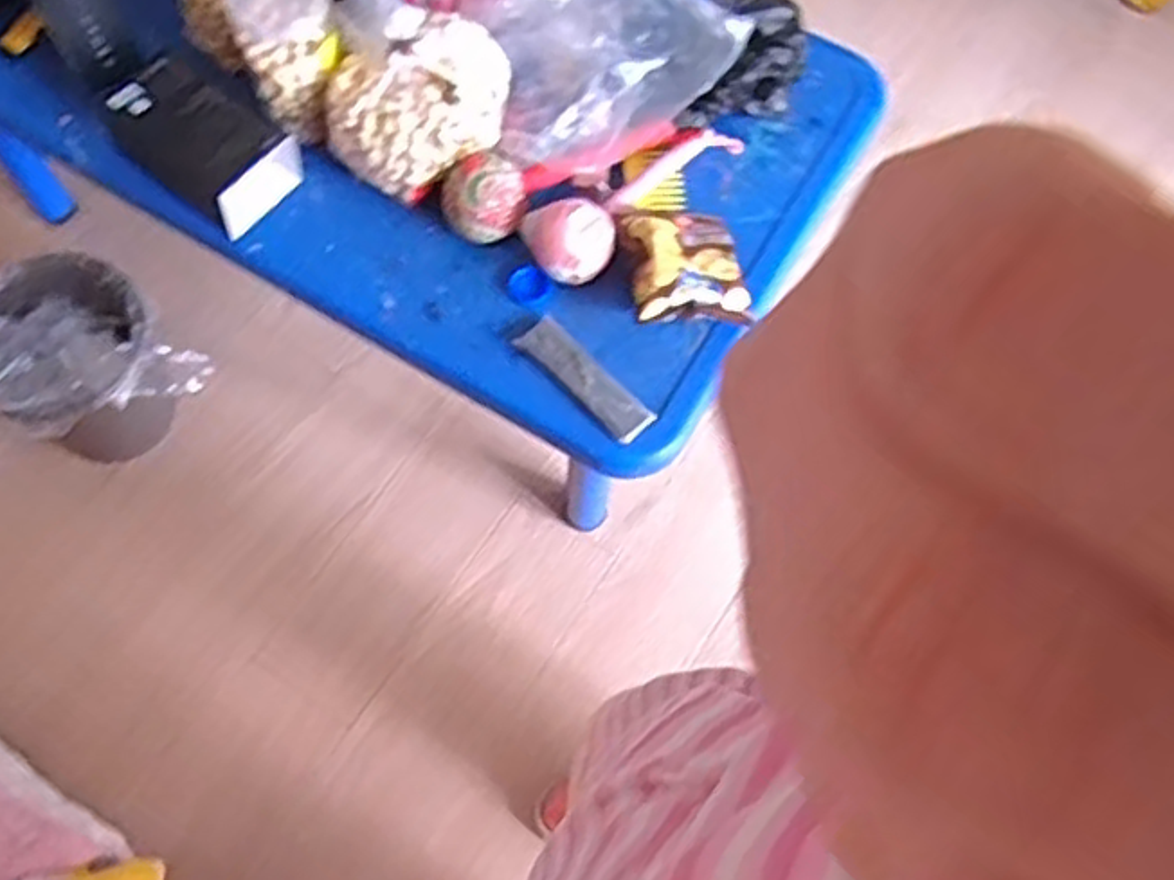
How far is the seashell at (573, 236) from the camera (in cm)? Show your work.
Edges: (520, 235), (616, 235)
True size ≈ 9.6 cm
Size in the image = 616 - 520 = 96 px
Focal length ≈ 1040 px
Depth = focal length * true size / size in the image = 1040 * 9.6 / 96 = 104.0 cm
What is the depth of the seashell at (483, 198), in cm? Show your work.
Edges: (483, 151), (483, 245)
True size ≈ 9.5 cm
Size in the image = 245 - 151 = 94 px
Depth = focal length * true size / size in the image = 1040 * 9.5 / 94 = 105.1 cm
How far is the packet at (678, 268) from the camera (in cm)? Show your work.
Edges: (619, 216), (754, 321)
True size ≈ 16.9 cm
Size in the image = sqrt((754 - 619)^2 + (321 - 216)^2) = 171 px
Depth = focal length * true size / size in the image = 1040 * 16.9 / 171 = 102.8 cm
